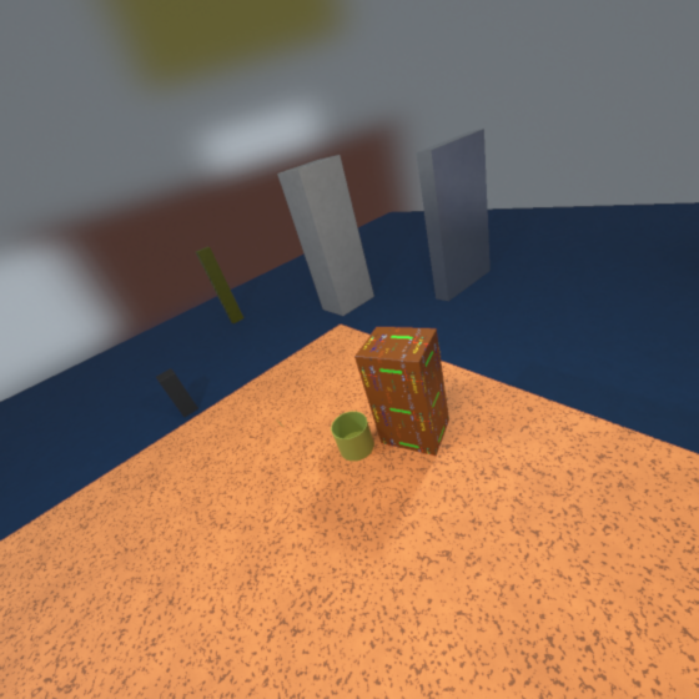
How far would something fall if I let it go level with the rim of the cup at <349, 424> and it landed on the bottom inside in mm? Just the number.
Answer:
56
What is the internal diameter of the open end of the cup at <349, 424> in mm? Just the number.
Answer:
68
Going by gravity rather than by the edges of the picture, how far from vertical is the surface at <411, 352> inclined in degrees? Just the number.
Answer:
90
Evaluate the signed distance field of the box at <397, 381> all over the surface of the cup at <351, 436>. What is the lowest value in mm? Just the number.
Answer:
13
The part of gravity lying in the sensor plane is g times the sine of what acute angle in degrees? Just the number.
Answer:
59
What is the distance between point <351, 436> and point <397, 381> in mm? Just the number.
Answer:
209
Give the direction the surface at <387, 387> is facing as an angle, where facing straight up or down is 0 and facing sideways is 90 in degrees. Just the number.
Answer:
90
